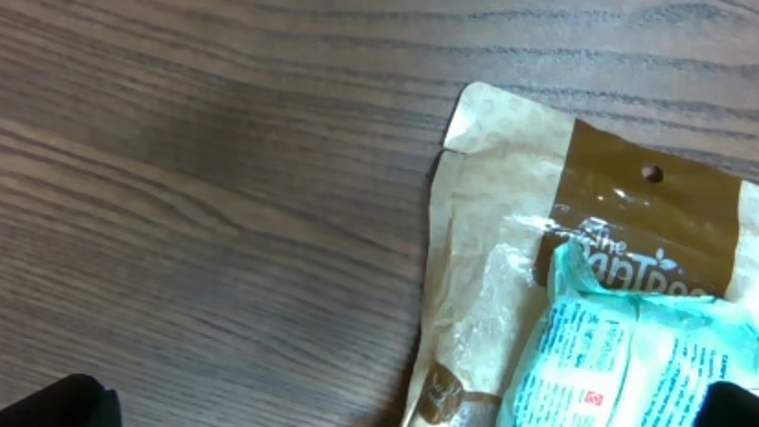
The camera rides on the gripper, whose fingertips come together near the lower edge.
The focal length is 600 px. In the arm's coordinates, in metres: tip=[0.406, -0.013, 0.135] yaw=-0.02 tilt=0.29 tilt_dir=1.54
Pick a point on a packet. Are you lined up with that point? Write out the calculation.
Packet: pixel (684, 232)
Where the gripper would land: (393, 225)
Offset right in the image: about 0.104 m
Offset up in the image: about 0.003 m
Image right, in the arm's axes = (cos(yaw), sin(yaw)) = (cos(-0.02), sin(-0.02)) = (1.000, -0.020)
Image up, in the arm's axes = (-sin(yaw), cos(yaw)) = (0.020, 1.000)
Move = offset right * image right + offset up * image up = 0.104 * (1.000, -0.020) + 0.003 * (0.020, 1.000) = (0.104, 0.001) m
Goal = tip + move = (0.406, -0.013) + (0.104, 0.001) = (0.510, -0.012) m
Distance to move = sqrt(0.104^2 + 0.001^2) = 0.104 m
Lined up (within 0.02 m)? 0.104 >= 0.02, so no
